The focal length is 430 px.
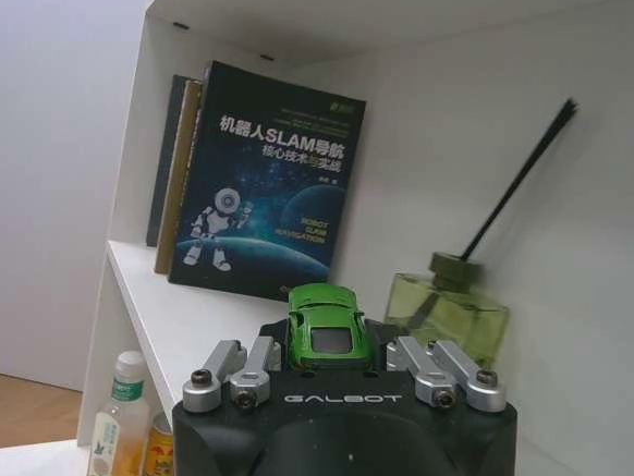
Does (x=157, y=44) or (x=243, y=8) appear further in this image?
(x=157, y=44)

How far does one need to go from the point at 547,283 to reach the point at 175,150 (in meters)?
0.41

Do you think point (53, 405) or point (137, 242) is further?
point (53, 405)

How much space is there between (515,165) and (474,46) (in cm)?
12.7

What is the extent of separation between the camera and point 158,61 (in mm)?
608

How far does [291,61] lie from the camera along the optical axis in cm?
66.1

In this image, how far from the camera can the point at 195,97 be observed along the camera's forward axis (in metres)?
0.49

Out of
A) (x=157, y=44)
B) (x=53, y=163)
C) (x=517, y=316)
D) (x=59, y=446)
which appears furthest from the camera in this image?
(x=53, y=163)

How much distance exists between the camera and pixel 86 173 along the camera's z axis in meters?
1.87

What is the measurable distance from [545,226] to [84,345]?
213.3 cm

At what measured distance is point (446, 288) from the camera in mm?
352

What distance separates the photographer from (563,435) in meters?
0.30

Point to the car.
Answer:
(328,325)

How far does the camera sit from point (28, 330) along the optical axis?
1980 millimetres

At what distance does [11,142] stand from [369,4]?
198.5 centimetres

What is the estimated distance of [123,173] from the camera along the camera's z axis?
0.61 meters

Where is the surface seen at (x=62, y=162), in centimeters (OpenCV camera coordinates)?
(-112.5, -33.3, 184.8)

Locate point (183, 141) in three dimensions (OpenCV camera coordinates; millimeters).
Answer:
(-158, -115, 501)
